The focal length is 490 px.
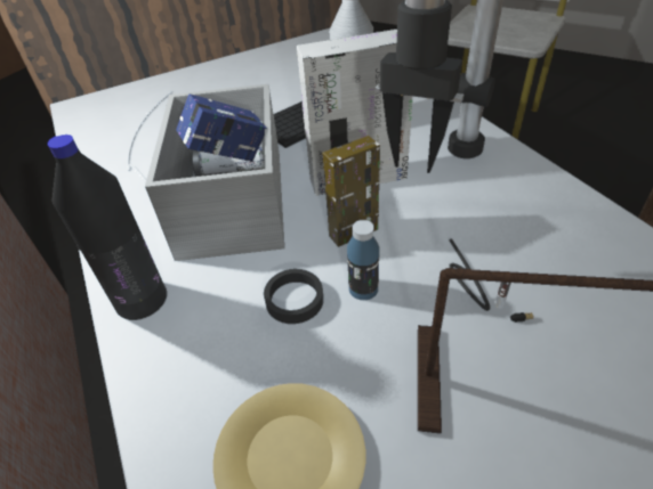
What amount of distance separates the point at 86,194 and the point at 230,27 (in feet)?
3.291

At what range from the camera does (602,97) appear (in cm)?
252.6

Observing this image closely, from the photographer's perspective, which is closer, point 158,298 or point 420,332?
point 420,332

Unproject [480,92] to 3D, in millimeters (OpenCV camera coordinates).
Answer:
(291, -288, 939)

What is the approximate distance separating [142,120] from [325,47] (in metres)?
0.630

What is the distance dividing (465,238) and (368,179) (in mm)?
212

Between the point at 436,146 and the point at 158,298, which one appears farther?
the point at 158,298

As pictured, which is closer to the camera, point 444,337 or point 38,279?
point 444,337

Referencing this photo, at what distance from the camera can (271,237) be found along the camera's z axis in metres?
0.860

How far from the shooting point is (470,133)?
3.320ft

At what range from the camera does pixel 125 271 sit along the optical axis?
713 millimetres

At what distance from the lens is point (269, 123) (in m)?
0.867

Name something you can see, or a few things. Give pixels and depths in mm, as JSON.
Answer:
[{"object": "bottle", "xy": [105, 231], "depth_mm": 657}, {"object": "box", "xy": [352, 187], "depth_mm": 801}]

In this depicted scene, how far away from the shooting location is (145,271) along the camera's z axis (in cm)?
74.3

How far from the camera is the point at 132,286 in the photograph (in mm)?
737

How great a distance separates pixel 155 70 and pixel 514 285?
3.811 ft

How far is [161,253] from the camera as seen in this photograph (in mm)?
892

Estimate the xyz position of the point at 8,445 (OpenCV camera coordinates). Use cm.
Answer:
(-58.4, 36.9, 89.0)
